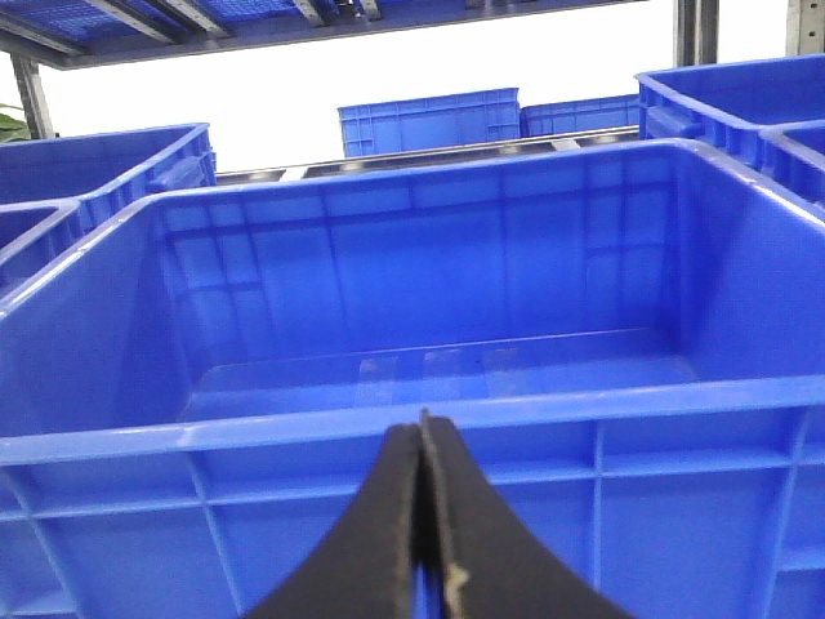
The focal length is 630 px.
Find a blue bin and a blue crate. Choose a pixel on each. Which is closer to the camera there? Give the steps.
Blue bin: at (743, 97), depth ≈ 75.0 cm
Blue crate: at (471, 116), depth ≈ 142.3 cm
Depths: 75.0 < 142.3
Closer: blue bin
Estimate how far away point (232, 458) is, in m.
0.214
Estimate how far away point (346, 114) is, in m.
1.432
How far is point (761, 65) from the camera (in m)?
0.740
